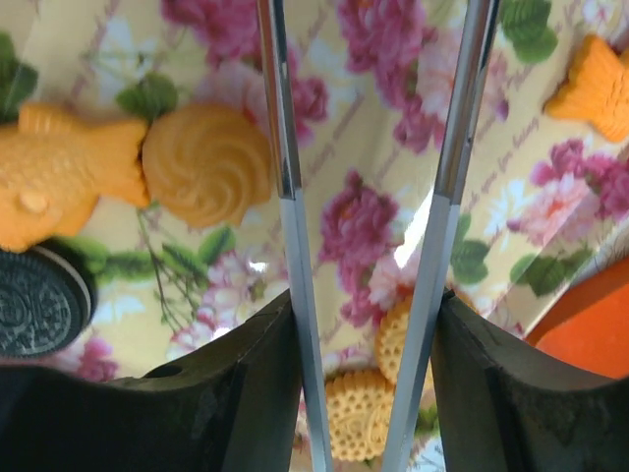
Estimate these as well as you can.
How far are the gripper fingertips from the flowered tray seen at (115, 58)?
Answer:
About 0.11 m.
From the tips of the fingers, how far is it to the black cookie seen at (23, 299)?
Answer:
About 0.12 m.
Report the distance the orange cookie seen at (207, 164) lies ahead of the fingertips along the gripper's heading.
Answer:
About 0.02 m.
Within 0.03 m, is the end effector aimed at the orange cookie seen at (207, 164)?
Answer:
No.
